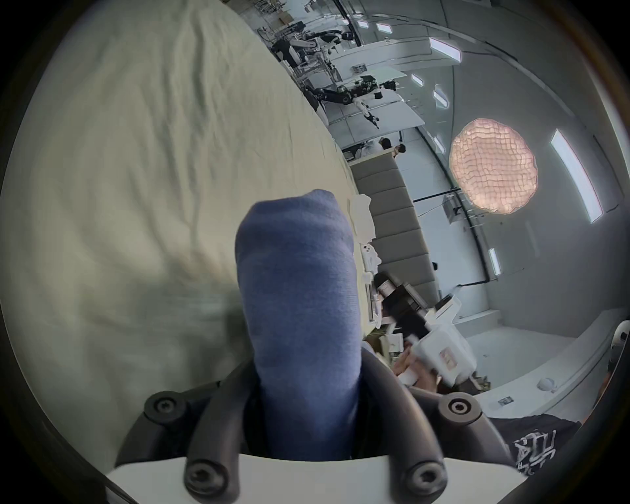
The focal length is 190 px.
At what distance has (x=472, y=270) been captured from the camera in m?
5.099

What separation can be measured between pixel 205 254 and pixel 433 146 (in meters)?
8.809

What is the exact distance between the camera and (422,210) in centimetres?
636.2

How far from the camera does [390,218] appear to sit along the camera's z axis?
1.127m

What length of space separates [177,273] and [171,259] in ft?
0.040

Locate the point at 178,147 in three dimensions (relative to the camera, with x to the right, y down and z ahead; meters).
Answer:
(-0.139, -0.107, 0.135)

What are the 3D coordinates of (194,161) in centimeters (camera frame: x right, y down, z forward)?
(-12.7, -9.6, 15.4)

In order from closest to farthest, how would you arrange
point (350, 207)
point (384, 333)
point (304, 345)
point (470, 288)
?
point (304, 345) → point (350, 207) → point (384, 333) → point (470, 288)

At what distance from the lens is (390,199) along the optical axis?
1.150 m

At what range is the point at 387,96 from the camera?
2651 millimetres

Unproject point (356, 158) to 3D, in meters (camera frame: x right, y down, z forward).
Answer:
(0.802, -1.831, 3.267)

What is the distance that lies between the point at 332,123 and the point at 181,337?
3.976 m

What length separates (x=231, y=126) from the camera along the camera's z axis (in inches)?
8.52

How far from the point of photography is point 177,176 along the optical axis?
0.134 metres

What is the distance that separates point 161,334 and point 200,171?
0.161 metres

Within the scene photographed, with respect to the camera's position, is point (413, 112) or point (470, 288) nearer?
point (413, 112)

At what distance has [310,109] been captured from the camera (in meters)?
0.761

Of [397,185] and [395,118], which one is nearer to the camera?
[397,185]

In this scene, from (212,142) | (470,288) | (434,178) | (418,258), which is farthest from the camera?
(434,178)

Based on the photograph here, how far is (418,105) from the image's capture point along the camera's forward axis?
567.0 cm

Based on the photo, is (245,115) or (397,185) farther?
(397,185)

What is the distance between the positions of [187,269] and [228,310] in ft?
0.185

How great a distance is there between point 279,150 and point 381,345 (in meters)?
2.305
